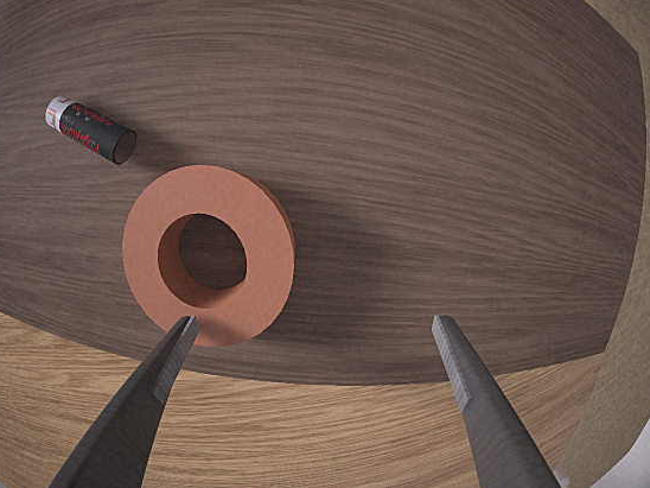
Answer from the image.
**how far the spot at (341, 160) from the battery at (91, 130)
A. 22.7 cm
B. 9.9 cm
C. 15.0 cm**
B

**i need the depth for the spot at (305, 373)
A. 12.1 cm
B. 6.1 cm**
A

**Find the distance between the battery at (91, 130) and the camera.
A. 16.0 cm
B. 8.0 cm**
B

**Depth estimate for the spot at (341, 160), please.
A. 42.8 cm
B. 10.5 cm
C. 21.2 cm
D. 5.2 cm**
B

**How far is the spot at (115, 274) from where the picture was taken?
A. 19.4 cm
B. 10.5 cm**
B

